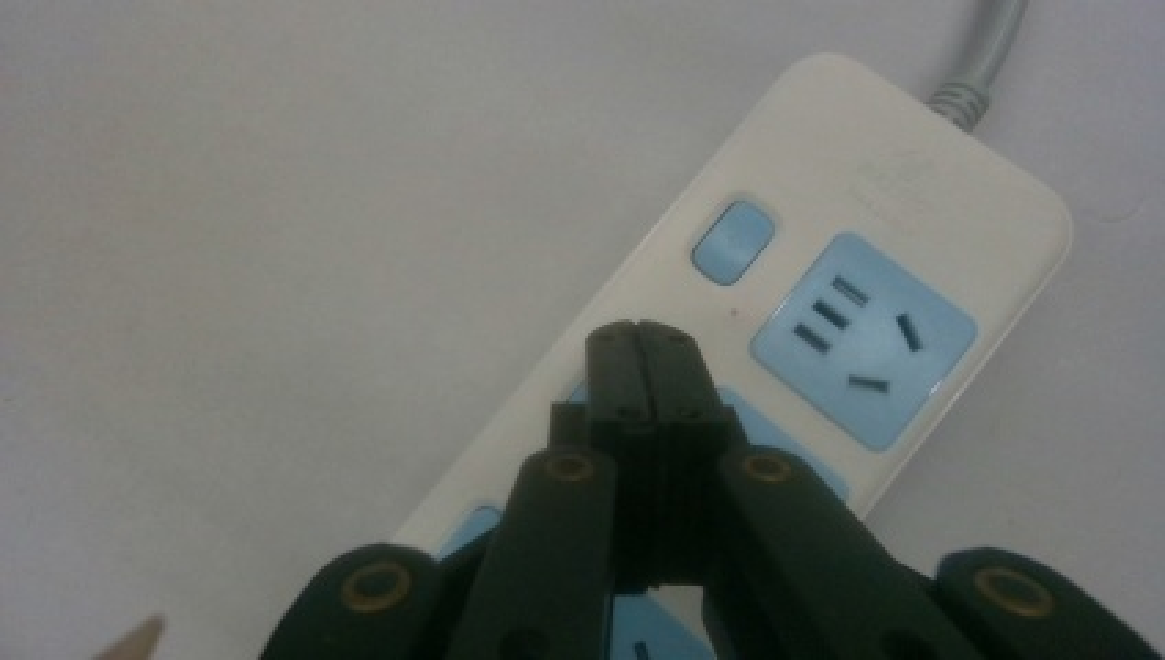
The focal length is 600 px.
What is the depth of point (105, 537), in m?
0.162
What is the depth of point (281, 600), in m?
0.155
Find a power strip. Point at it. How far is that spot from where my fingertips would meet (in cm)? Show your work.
Where the fingertips would meet: pixel (628, 364), depth ~ 11.2 cm
Power strip: pixel (850, 254), depth ~ 12.5 cm
Forward = object depth - fingertip depth = 12.5 - 11.2 = 1.3 cm
Right of the fingertips ~ 4.7 cm
Down from the fingertips ~ -2.2 cm
Total distance = sqrt(forward**2 + right**2 + down**2) = sqrt(1.3**2 + 4.7**2 + (-2.2)**2) = 5.3 cm
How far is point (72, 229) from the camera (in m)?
0.175
